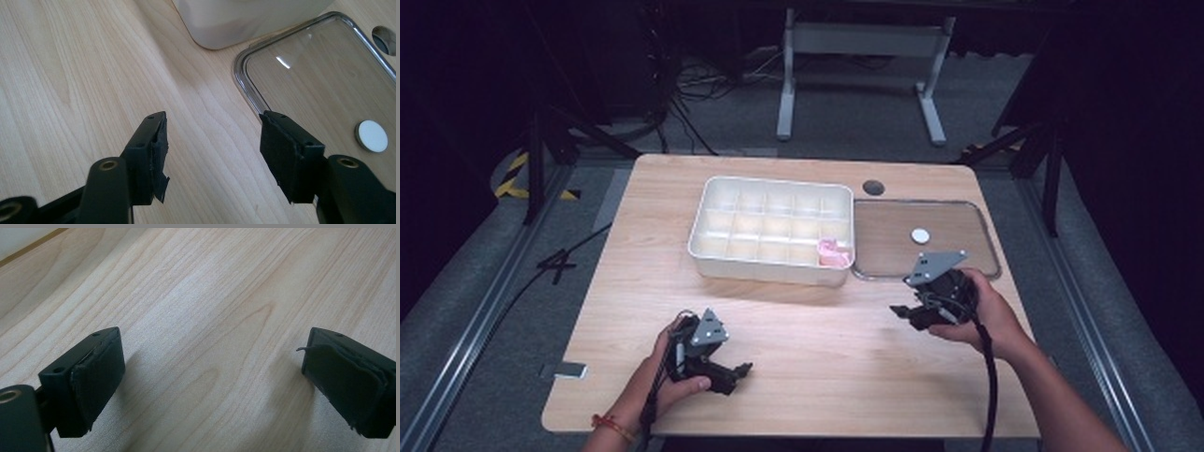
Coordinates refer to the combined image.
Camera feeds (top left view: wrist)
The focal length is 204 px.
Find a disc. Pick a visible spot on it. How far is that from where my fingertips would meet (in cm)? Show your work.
Where the fingertips would meet: pixel (213, 123), depth ≈ 11.2 cm
Disc: pixel (372, 136), depth ≈ 22.0 cm
Forward = object depth - fingertip depth = 22.0 - 11.2 = 10.8 cm
Right of the fingertips ≈ 18.2 cm
Down from the fingertips ≈ 2.1 cm
Straight-line distance = sqrt(forward^2 + right^2 + down^2) = sqrt(10.8^2 + 18.2^2 + 2.1^2) = 21.3 cm
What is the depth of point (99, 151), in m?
0.165
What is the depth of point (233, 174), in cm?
18.3
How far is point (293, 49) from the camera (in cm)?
23.9
